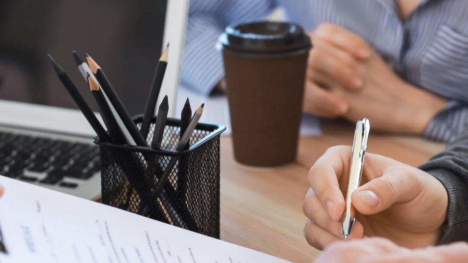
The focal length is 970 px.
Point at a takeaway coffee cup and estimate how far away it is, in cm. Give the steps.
Pixel: (265, 89)
Edges: (265, 21), (265, 166)
Size in pixels = 166 - 21 = 145 px
Actual size ≈ 14.0 cm
Depth = focal length × actual size / size in pixels = 970 × 14.0 / 145 = 93.7 cm
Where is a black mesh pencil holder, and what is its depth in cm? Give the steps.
Pixel: (167, 179)
Edges: (102, 169), (219, 185)
Size in pixels = √((219 - 102)² + (185 - 169)²) = 118 px
Actual size ≈ 8.8 cm
Depth = focal length × actual size / size in pixels = 970 × 8.8 / 118 = 72.3 cm
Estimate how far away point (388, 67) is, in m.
1.18
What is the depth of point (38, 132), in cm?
99.2
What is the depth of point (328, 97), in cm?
108.3
